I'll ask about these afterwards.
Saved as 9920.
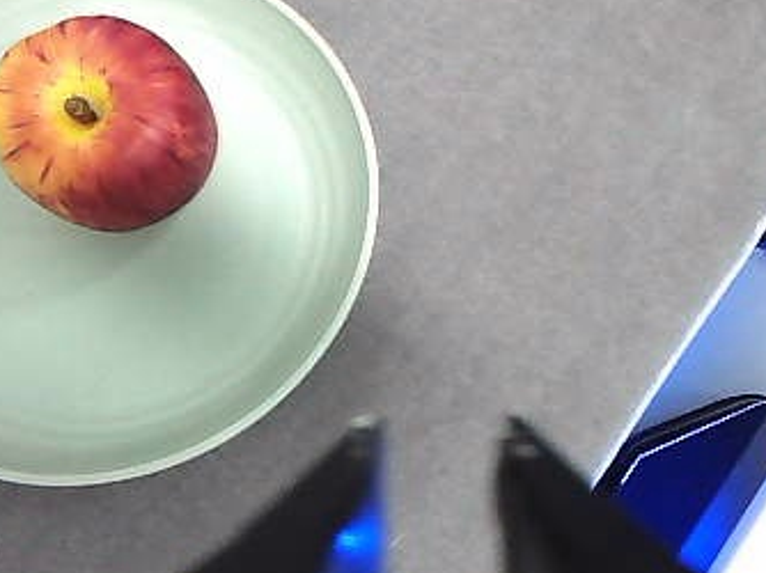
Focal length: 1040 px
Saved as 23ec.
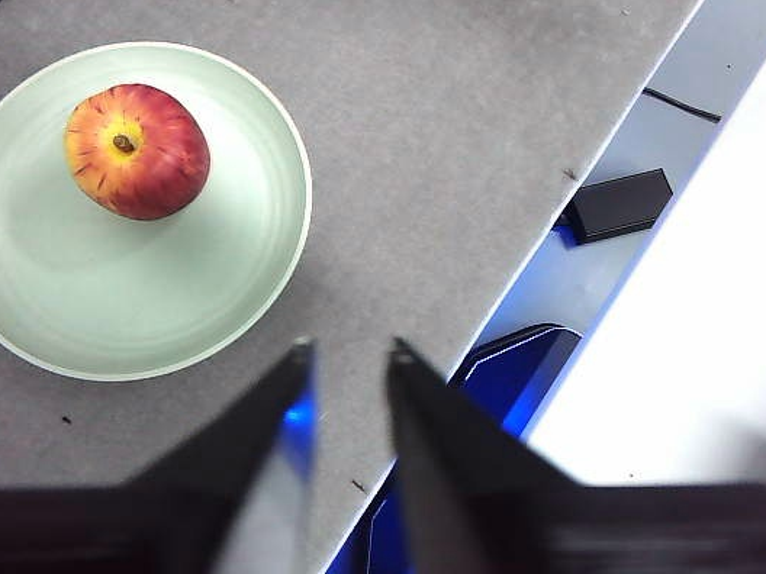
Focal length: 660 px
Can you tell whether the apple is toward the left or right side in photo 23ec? left
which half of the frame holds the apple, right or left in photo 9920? left
